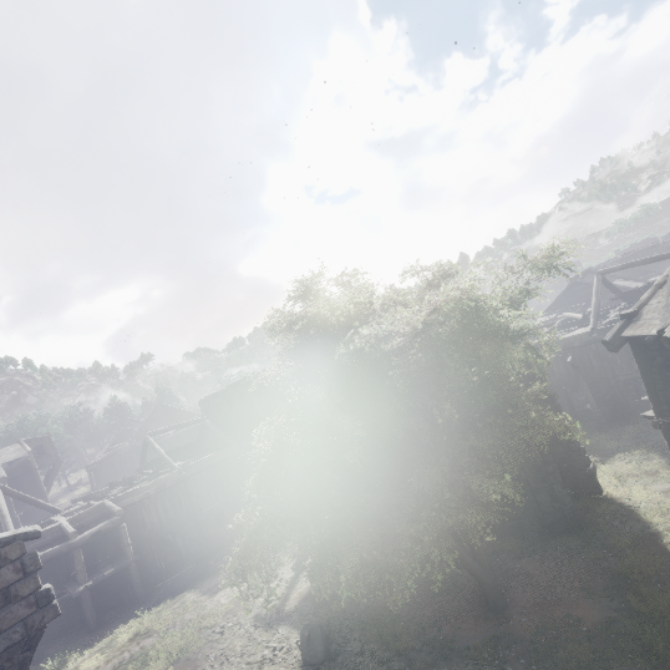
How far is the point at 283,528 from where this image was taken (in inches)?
376

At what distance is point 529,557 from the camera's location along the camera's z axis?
14.4 m

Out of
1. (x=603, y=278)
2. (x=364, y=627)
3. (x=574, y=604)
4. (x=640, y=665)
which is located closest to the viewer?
(x=640, y=665)

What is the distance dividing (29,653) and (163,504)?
17.5m

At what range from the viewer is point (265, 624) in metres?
15.2

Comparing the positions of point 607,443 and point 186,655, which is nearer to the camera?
point 186,655

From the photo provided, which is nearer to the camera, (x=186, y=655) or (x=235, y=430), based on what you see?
(x=186, y=655)

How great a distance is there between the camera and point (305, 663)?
12.3 m

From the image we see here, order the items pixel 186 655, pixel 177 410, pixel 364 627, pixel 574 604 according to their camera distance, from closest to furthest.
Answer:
pixel 574 604 < pixel 364 627 < pixel 186 655 < pixel 177 410

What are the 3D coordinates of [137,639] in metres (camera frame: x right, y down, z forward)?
(-8.58, 13.17, 16.99)

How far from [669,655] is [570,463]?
952 centimetres

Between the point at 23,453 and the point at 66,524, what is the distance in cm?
1789

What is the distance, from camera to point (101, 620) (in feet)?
66.5

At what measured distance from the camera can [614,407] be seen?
25787 millimetres

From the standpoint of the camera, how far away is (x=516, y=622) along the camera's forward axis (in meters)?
11.6

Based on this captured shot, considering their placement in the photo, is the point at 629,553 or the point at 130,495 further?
the point at 130,495

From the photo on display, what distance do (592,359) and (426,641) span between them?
21140 millimetres

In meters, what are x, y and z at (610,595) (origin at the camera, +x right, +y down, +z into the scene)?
(7.67, 7.31, 11.58)

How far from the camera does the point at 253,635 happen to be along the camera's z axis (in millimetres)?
14699

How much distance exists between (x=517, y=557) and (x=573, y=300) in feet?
112

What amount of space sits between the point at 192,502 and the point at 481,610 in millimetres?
19975

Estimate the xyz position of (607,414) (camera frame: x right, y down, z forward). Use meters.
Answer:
(17.19, 5.06, 26.19)

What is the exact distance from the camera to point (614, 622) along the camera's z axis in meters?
10.7
